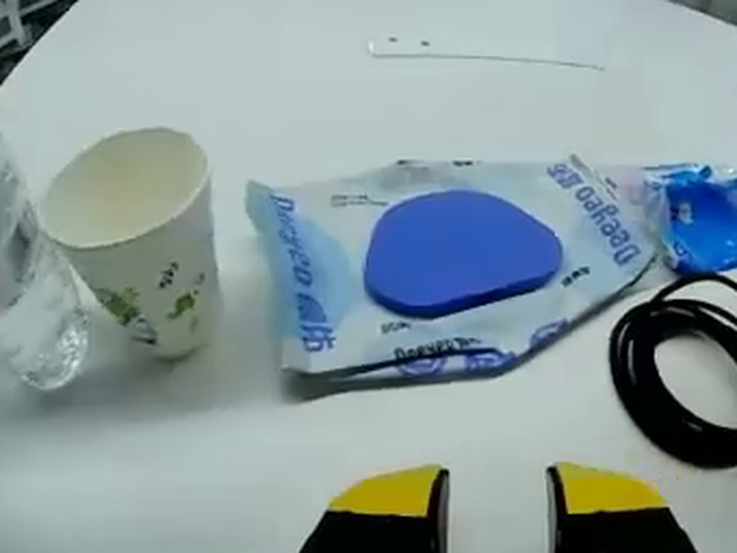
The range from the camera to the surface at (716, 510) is 5.7 in.
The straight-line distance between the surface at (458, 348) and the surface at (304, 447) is 3.2 in.
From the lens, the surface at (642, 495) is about 2.8 in away.
